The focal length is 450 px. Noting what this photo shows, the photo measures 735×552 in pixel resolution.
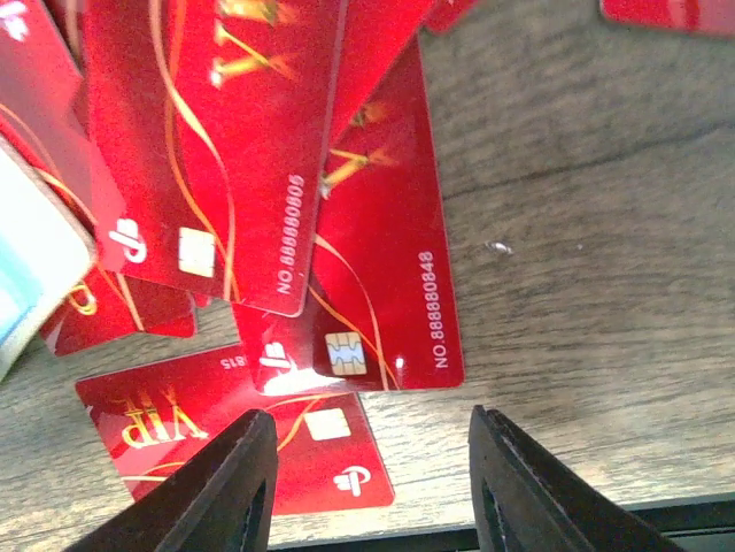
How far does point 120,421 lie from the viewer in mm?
133

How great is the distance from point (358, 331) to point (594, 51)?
72 millimetres

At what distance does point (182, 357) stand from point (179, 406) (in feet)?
0.05

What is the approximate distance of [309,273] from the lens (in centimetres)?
10.3

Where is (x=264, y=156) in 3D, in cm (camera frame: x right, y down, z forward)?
(-2.1, -2.5, 9.5)

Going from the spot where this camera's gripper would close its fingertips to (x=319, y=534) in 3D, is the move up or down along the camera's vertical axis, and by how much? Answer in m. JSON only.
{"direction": "down", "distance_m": 0.040}

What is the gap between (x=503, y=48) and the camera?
0.265 feet

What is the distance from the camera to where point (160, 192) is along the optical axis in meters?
0.10

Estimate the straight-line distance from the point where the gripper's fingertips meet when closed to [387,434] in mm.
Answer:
18

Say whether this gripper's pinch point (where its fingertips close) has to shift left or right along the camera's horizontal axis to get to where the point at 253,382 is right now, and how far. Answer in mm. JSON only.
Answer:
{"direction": "left", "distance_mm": 31}

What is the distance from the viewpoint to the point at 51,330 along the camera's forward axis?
12.6 cm

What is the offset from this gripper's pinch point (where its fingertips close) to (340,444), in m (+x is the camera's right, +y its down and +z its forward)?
(-0.008, 0.009, 0.021)

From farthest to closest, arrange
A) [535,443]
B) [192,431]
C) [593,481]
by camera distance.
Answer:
[192,431]
[593,481]
[535,443]

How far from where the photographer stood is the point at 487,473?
0.09 meters

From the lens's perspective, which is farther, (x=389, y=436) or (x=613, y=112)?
(x=389, y=436)

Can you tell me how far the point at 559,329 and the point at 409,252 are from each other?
0.04 metres

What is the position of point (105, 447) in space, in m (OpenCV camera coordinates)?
(-0.081, 0.053, 0.138)

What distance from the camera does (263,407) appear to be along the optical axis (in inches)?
4.65

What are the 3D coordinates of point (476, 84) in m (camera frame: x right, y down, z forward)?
(0.021, -0.036, 0.084)

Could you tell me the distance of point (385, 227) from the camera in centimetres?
9.5

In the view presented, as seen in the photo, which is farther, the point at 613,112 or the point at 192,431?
the point at 192,431

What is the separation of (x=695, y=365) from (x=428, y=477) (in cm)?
6.5

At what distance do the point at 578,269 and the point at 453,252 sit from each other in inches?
0.99

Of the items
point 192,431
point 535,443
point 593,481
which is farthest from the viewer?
point 192,431

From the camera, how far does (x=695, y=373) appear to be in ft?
0.30

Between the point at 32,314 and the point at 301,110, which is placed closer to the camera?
the point at 301,110

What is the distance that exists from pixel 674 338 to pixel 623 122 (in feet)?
0.15
